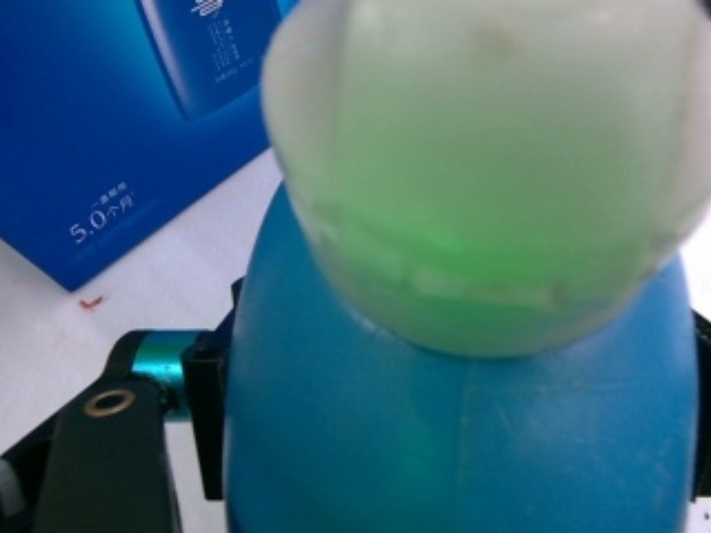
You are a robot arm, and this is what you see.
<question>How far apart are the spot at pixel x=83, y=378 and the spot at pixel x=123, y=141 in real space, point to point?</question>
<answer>The estimated distance from the spot at pixel x=123, y=141 to the spot at pixel x=83, y=378 is 4.3 inches.</answer>
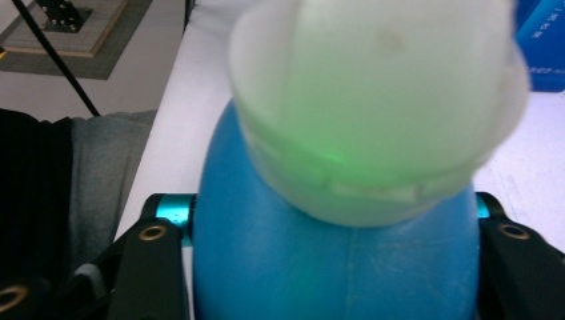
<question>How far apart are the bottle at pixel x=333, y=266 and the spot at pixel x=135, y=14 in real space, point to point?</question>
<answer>The estimated distance from the spot at pixel x=135, y=14 to the bottle at pixel x=333, y=266 is 63.6 inches.</answer>
